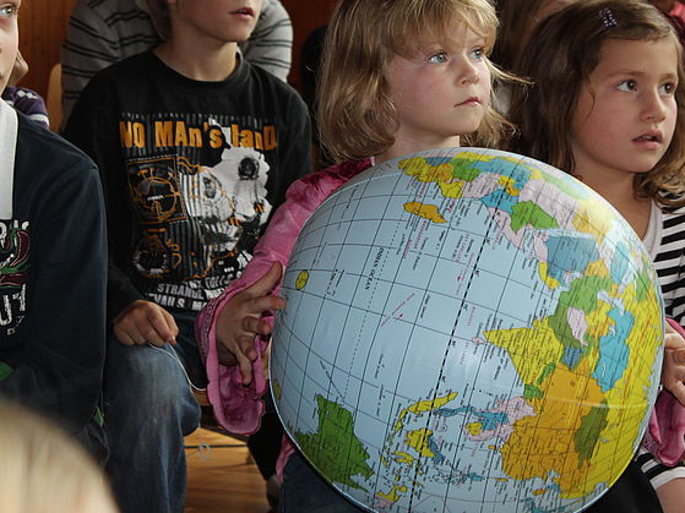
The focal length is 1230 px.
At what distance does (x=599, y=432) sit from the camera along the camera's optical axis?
55.5 inches

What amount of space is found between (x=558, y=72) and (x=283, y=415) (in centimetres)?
98

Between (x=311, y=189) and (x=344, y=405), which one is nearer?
(x=344, y=405)

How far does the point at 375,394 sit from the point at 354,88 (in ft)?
2.47

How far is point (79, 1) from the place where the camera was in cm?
390

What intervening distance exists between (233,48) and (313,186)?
3.31ft

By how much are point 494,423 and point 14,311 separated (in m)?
1.04

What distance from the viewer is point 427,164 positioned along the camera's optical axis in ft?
4.90

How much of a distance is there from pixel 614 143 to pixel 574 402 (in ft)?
2.87

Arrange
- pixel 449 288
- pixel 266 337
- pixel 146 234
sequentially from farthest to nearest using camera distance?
pixel 146 234, pixel 266 337, pixel 449 288

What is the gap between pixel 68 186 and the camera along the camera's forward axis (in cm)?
212

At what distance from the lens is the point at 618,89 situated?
2.14 meters

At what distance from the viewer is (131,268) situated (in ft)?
8.90

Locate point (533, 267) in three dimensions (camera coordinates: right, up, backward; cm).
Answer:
(21, -1, -136)

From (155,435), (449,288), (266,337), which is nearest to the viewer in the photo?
(449,288)

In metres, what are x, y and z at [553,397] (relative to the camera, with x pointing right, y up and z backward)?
(0.23, -0.16, -1.35)

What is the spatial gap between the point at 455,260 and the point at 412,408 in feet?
0.56

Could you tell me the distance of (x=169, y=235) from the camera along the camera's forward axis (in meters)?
2.69

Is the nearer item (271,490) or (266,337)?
(266,337)

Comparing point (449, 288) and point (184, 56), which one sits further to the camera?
point (184, 56)

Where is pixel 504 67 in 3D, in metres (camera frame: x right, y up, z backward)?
(0.38, 0.44, -2.85)

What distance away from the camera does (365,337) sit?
138cm

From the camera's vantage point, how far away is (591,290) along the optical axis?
1.38 meters
